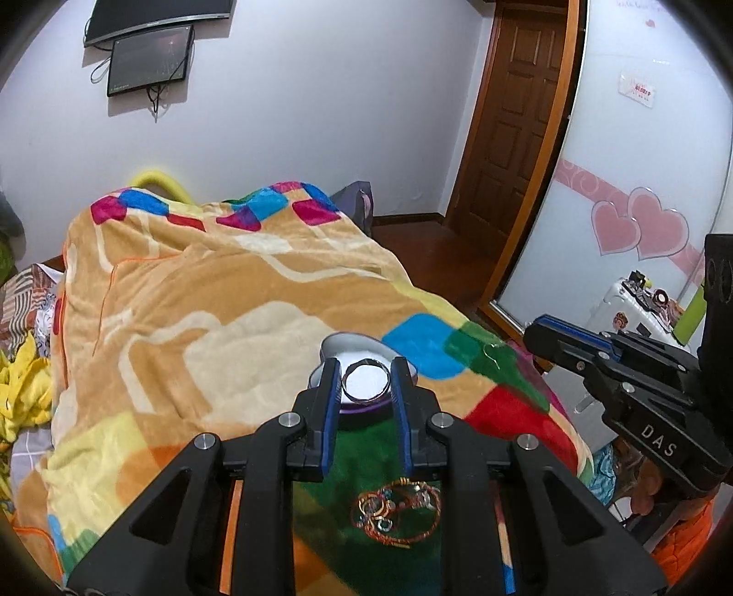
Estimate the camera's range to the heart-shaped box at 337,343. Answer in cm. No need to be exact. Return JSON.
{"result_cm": 29}
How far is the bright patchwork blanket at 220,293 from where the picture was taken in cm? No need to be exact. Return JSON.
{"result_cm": 33}
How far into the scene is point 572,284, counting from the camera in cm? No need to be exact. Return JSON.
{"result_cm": 94}
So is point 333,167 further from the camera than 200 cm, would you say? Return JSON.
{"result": false}
